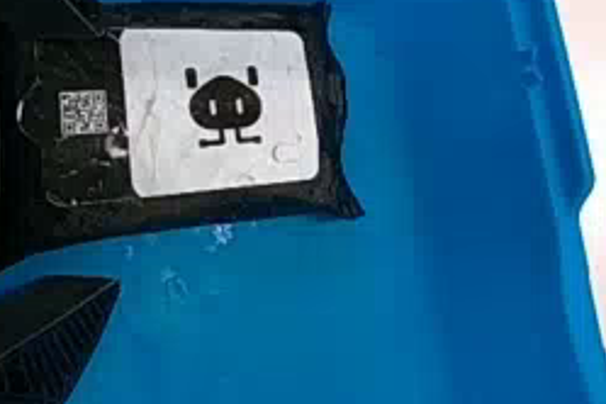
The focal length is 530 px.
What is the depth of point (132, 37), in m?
0.19
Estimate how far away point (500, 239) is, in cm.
21.1
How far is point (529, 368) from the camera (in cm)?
20.1
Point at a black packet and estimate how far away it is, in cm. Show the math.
Pixel: (229, 135)
Edge pixels: (152, 6), (157, 230)
Span in the image = √((157 − 152)² + (230 − 6)²) = 224 px
True span ≈ 8.2 cm
Depth = focal length × true span ÷ span in the image = 530 × 8.2 ÷ 224 = 19.4 cm
